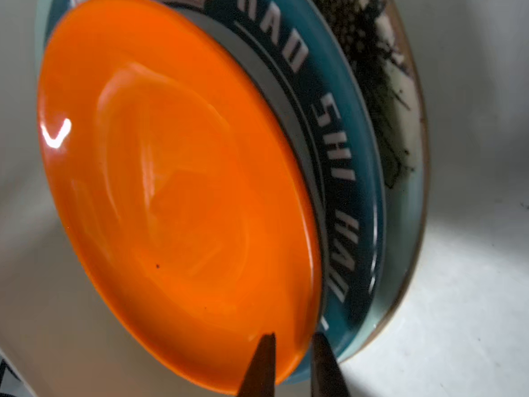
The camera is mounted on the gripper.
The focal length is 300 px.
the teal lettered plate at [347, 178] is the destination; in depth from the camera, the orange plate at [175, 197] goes closer
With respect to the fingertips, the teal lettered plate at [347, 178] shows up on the right side of the frame.
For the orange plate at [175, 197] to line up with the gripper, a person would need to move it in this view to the right.
